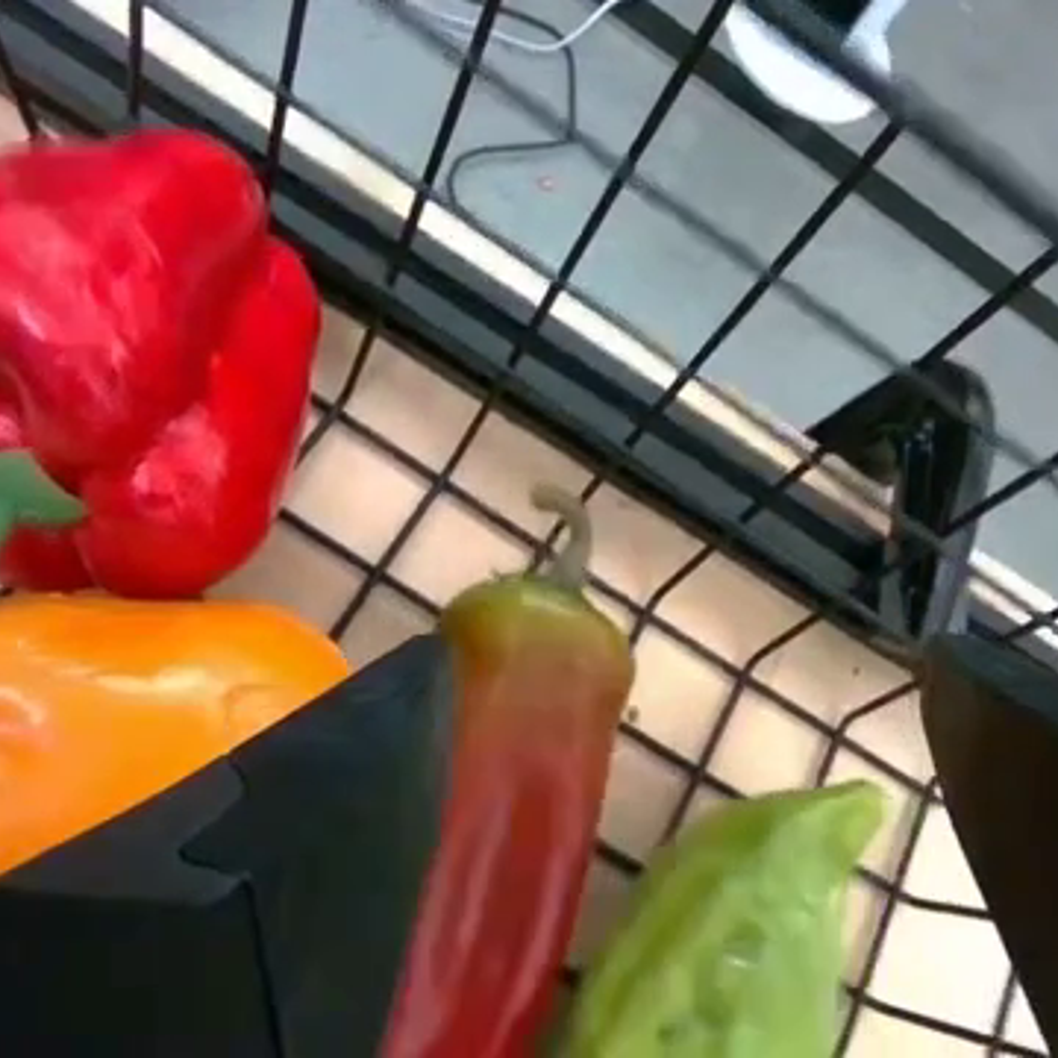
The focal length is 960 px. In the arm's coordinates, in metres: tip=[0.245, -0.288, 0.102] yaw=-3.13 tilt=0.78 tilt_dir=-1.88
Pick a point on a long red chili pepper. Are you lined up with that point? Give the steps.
Long red chili pepper: at (521, 809)
Going straight down, the gripper lands at: (562, 764)
Error right in the picture ≈ -0.008 m
Error up in the picture ≈ -0.008 m
Picture right, in the arm's axes = (cos(yaw), sin(yaw)) = (cos(-3.13), sin(-3.13)) = (-1.000, -0.012)
Picture up, in the arm's axes = (-sin(yaw), cos(yaw)) = (0.012, -1.000)
Move = error right · picture right + error up · picture up = -0.008 · (-1.000, -0.012) + (-0.008) · (0.012, -1.000) = (0.008, 0.008) m
Goal = tip + move = (0.245, -0.288) + (0.008, 0.008) = (0.253, -0.280) m
Length of the move = √(0.008² + 0.008²) = 0.011 m
Lined up (within 0.02 m)? 0.011 < 0.02, so yes
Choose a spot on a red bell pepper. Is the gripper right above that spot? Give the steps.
Red bell pepper: at (57, 310)
Going straight down, the gripper lands at: (562, 764)
Error right in the picture ≈ -0.084 m
Error up in the picture ≈ 0.051 m
Picture right, in the arm's axes = (cos(yaw), sin(yaw)) = (cos(-3.13), sin(-3.13)) = (-1.000, -0.012)
Picture up, in the arm's axes = (-sin(yaw), cos(yaw)) = (0.012, -1.000)
Move = error right · picture right + error up · picture up = -0.084 · (-1.000, -0.012) + 0.051 · (0.012, -1.000) = (0.085, -0.050) m
Goal = tip + move = (0.245, -0.288) + (0.085, -0.050) = (0.330, -0.338) m
Length of the move = √(0.085² + (-0.050)²) = 0.099 m
Lined up (within 0.02 m)? 0.099 ≥ 0.02, so no
